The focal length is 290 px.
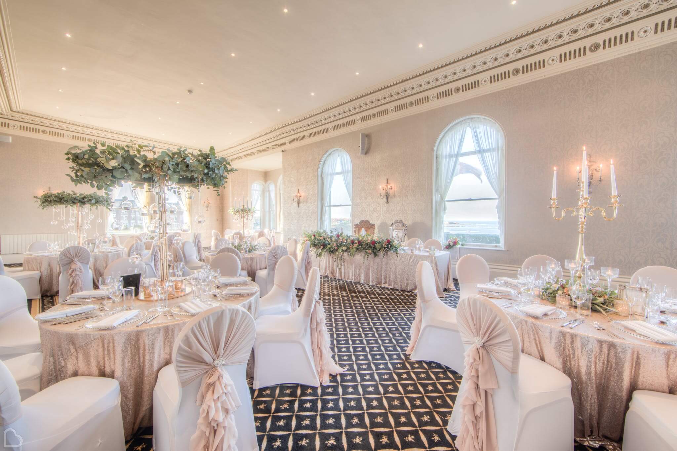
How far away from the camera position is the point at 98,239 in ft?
22.6

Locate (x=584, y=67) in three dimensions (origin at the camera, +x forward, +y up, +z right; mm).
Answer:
(4961, 2743, 4262)

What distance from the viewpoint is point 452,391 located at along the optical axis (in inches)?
101

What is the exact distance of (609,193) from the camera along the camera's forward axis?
4750 mm

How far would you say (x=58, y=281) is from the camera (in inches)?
218

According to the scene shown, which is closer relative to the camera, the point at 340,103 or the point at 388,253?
the point at 388,253

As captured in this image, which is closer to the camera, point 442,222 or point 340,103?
point 442,222

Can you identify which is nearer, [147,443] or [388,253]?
[147,443]

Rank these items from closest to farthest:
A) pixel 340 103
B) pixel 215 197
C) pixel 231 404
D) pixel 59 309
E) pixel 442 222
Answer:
pixel 231 404
pixel 59 309
pixel 442 222
pixel 340 103
pixel 215 197

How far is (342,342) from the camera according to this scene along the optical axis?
353 centimetres

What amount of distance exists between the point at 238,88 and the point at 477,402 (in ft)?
25.8

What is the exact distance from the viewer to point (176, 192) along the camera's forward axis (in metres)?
2.70

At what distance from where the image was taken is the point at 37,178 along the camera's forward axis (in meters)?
9.17

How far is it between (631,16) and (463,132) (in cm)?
296

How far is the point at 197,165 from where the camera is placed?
98.5 inches

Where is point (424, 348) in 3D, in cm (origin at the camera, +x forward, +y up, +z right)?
(303, -130, 91)

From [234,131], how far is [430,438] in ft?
37.4

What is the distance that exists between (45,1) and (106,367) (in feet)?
18.9

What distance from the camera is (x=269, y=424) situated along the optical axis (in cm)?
215

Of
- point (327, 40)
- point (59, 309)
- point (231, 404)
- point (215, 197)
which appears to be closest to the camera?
point (231, 404)

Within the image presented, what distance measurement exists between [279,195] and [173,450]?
13.6 m

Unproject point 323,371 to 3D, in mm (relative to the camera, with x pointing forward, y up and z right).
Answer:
(2725, -1393, -140)

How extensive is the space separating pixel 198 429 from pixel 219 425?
102 mm
